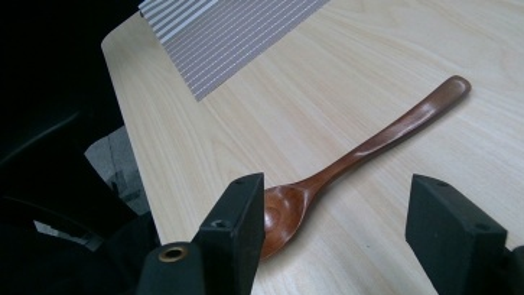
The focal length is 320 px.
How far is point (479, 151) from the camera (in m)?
0.167
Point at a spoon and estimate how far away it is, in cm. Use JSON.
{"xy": [287, 198], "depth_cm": 18.2}
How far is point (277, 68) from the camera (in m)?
0.270
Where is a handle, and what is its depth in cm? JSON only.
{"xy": [451, 91], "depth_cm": 18.4}
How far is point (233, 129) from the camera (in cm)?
25.1
